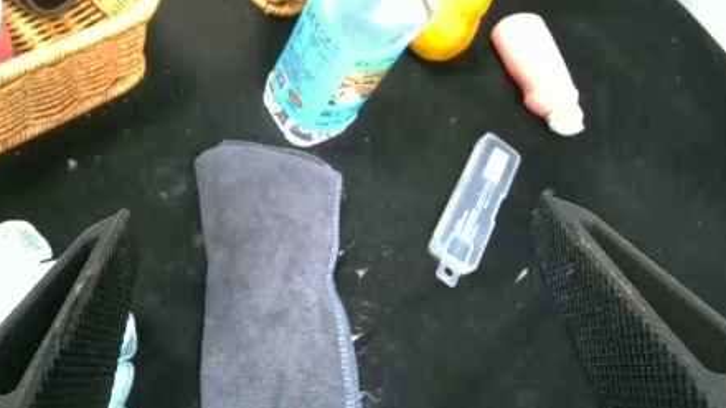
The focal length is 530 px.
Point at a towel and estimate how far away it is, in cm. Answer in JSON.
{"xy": [269, 299], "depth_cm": 29.8}
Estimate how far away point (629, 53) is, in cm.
56.1
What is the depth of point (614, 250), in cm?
9.8
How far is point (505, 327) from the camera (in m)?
0.375
